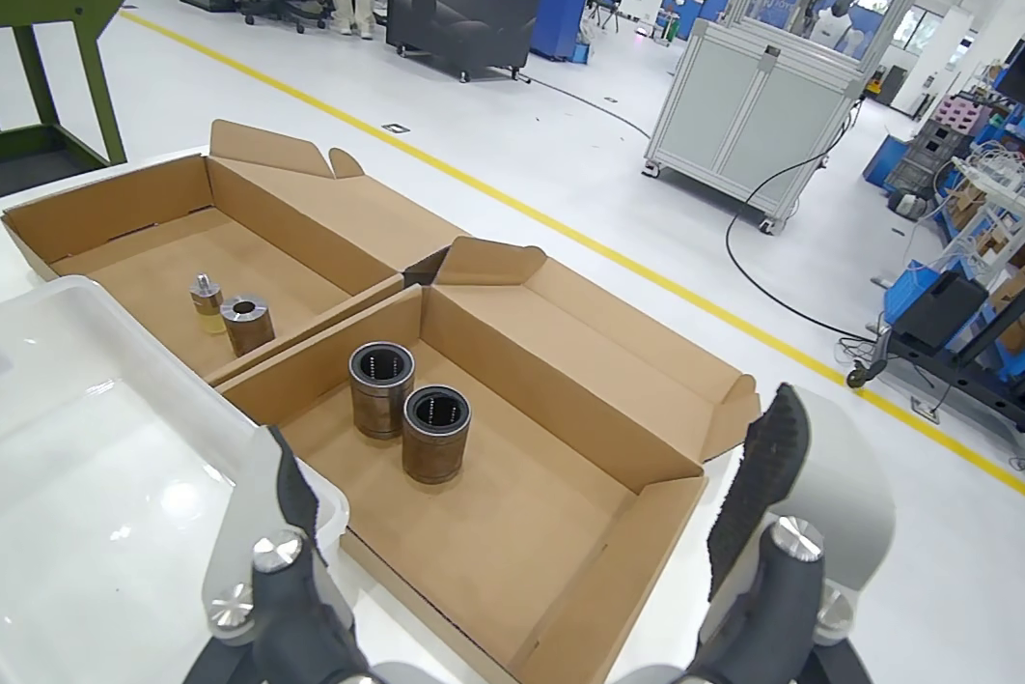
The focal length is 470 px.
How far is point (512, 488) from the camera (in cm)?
40.8
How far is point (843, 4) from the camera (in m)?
2.435
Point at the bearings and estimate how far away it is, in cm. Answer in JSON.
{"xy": [380, 388], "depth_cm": 36.6}
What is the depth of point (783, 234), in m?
2.930
